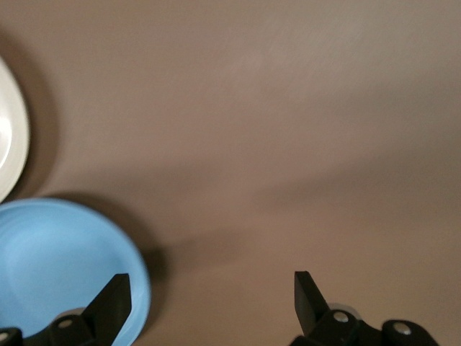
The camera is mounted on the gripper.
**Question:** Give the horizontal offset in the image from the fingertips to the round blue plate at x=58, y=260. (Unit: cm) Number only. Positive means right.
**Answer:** -16.8

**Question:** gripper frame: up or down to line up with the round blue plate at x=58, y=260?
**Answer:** down

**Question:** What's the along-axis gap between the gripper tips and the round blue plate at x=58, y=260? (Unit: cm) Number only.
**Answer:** 12.0

